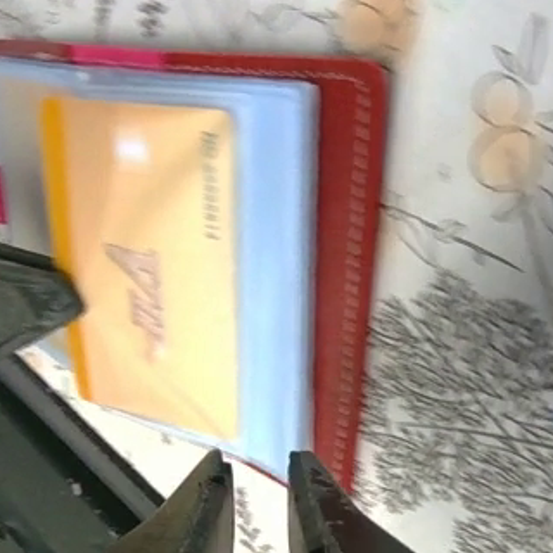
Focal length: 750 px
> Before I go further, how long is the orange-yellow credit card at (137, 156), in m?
0.083 meters
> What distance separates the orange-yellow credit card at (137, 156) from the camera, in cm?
17.6 centimeters
